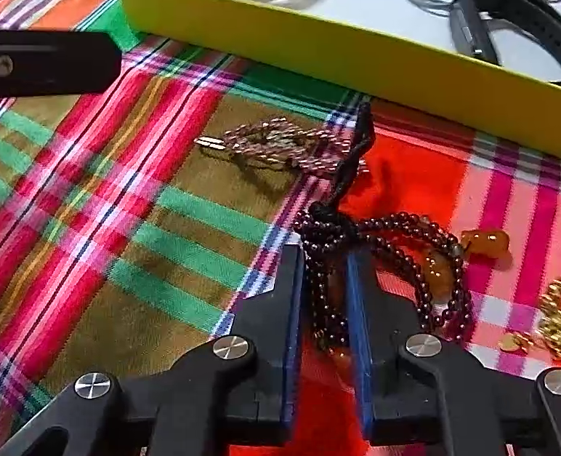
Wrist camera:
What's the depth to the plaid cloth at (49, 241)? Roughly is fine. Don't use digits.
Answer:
one hundred fifty millimetres
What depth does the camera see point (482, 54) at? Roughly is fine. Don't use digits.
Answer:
one hundred forty-one millimetres
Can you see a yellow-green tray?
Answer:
yes
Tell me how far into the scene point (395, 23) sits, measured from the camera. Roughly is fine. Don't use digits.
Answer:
one hundred seventy-eight millimetres
